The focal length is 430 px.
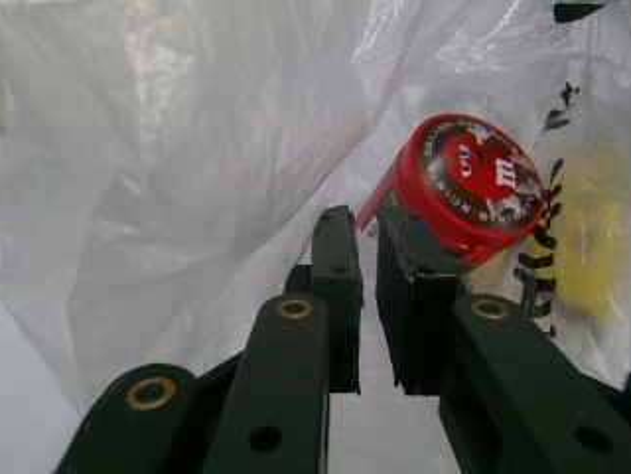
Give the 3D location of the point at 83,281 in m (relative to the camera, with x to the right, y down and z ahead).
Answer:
(-0.102, 0.020, 0.189)

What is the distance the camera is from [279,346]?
0.216 feet

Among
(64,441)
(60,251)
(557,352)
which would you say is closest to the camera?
(557,352)

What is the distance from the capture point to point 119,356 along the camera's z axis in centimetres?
18.2

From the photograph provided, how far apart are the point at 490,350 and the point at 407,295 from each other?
2.0 centimetres

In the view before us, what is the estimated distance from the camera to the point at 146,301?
193mm

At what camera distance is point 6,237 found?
0.192 m

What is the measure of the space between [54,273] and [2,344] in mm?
34

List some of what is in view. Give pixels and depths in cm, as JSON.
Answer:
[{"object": "tub", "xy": [470, 182], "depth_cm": 17.4}]

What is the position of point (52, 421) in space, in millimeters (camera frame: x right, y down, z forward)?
(-102, 71, 166)

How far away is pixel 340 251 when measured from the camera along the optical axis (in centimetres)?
8.9

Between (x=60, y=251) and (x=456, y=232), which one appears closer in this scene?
(x=456, y=232)

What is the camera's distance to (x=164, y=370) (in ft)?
0.208

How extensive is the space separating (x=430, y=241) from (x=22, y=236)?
18.8 centimetres

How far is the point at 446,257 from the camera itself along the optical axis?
8.5 cm

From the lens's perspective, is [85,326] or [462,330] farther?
[85,326]

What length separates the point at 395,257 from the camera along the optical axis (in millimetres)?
89

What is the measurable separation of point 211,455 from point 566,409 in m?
0.043
